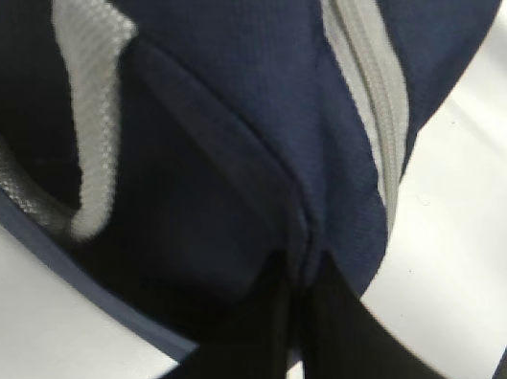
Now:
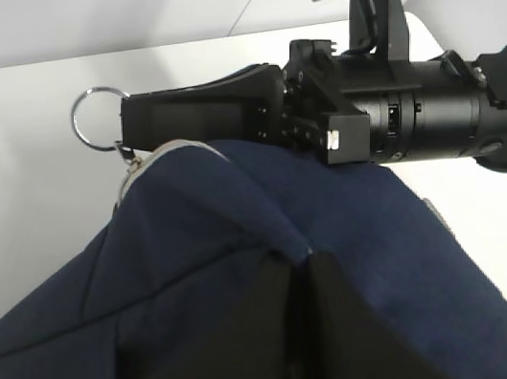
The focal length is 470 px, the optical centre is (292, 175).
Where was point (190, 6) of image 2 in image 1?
out of view
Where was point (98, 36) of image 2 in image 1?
out of view
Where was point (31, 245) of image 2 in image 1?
out of view
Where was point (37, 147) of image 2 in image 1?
out of view
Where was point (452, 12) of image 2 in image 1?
out of view
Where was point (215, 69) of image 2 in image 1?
out of view
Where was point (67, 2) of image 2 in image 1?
out of view
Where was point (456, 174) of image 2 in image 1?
out of view
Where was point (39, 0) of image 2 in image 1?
out of view
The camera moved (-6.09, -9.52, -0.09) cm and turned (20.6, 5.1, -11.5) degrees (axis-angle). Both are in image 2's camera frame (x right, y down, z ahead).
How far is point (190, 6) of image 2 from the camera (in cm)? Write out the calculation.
In image 1: out of view, so can't triangulate
Depth by eye ≈ 42.1 cm
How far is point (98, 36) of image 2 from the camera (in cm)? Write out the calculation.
In image 1: out of view, so can't triangulate
Depth by eye ≈ 38.5 cm
